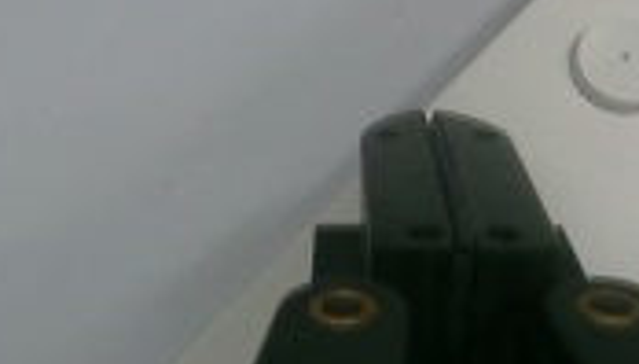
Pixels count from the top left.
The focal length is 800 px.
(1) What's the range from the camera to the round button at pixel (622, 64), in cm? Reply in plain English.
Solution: Maybe 11.5 centimetres.
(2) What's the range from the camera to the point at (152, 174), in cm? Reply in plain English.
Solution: Maybe 14.7 centimetres.
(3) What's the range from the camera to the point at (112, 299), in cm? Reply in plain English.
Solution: Maybe 13.9 centimetres.
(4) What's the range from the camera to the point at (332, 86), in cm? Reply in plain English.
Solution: Maybe 15.2 centimetres.
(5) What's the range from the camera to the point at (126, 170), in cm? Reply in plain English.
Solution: Maybe 14.8 centimetres.
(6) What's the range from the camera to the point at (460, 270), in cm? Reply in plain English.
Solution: Maybe 7.8 centimetres.
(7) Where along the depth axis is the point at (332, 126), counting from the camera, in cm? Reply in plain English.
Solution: That's 14.9 centimetres.
